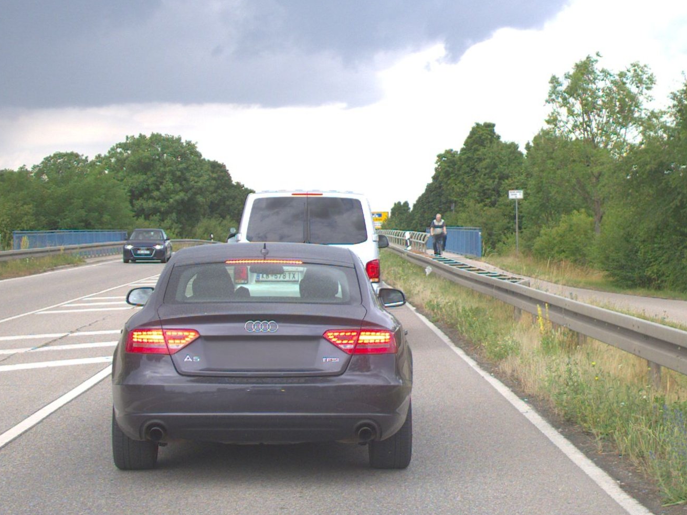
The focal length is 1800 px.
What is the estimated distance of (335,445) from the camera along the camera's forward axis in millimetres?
10202

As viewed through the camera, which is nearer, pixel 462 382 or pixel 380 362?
pixel 380 362

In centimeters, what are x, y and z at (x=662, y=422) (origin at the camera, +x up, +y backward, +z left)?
(-108, -1172, -209)

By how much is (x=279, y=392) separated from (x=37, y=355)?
37.9 ft

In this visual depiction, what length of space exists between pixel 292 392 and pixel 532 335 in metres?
11.1

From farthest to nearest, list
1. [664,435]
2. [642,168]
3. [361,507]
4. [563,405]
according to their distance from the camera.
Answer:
[642,168]
[563,405]
[664,435]
[361,507]

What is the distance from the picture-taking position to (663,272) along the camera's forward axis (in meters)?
43.1

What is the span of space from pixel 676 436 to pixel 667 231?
32.5m

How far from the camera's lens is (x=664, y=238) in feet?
141

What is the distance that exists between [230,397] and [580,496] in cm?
205

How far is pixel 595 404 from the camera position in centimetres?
1272

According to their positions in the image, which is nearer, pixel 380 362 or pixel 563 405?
pixel 380 362

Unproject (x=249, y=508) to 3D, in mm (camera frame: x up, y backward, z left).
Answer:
(-1340, -9654, 503)

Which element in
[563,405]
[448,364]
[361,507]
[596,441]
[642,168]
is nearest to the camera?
[361,507]

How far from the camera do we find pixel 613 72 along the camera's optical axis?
5186 centimetres

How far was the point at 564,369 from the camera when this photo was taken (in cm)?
1536

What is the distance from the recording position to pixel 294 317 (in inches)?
403

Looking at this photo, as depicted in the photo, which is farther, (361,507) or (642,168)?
(642,168)

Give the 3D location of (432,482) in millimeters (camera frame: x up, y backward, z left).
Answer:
(-1338, -10776, -533)

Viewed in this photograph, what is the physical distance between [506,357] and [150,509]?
10.4 meters

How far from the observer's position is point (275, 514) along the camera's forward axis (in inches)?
373

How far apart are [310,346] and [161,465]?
1294 mm

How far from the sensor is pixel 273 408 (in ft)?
33.0
